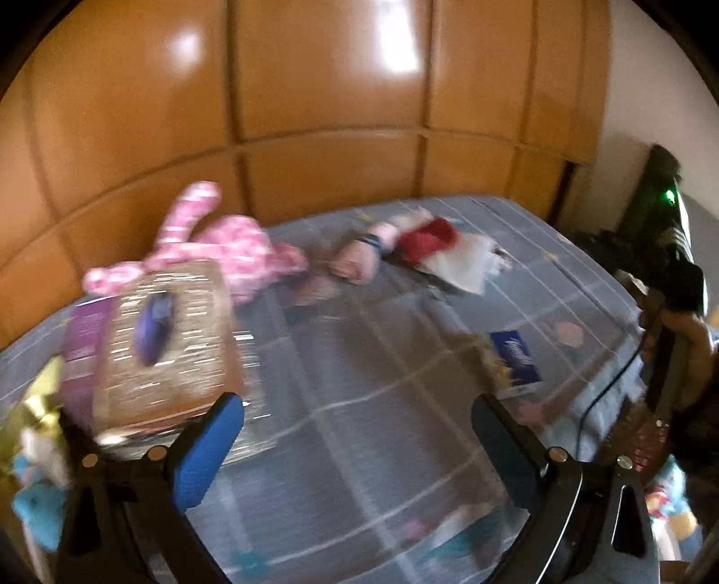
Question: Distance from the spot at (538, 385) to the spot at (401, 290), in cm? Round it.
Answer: approx. 21 centimetres

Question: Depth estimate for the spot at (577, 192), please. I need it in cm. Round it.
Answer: approx. 84 centimetres

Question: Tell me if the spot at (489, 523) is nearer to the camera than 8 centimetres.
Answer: no

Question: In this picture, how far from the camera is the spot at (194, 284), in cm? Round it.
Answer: approx. 20 centimetres

